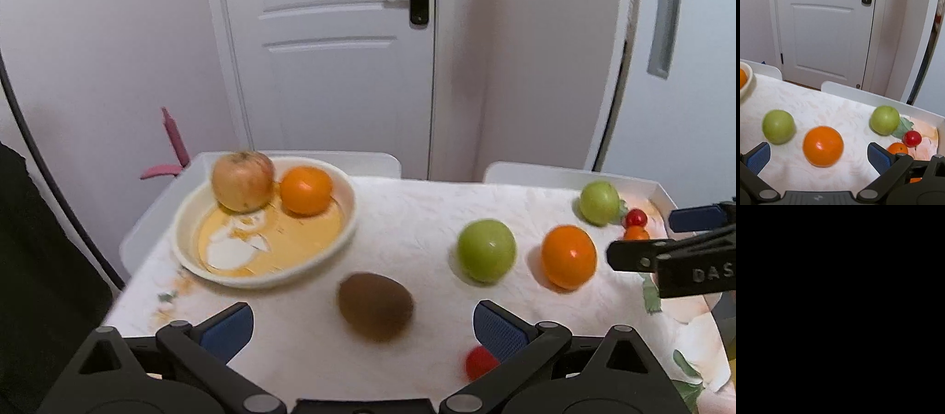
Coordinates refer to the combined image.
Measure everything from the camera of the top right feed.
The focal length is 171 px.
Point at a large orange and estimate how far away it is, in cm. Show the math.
Location: (823, 146)
Opposite edges: (802, 144), (843, 149)
Size in the image = √((843 − 802)² + (149 − 144)²) = 41 px
True size ≈ 6.0 cm
Distance = focal length × true size ÷ size in the image = 171 × 6.0 ÷ 41 = 25.0 cm
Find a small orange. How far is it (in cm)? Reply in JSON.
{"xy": [897, 148], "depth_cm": 24.3}
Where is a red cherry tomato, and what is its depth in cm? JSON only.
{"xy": [911, 139], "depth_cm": 26.4}
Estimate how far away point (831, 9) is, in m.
1.052
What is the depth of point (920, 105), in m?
0.368
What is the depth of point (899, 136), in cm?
29.2
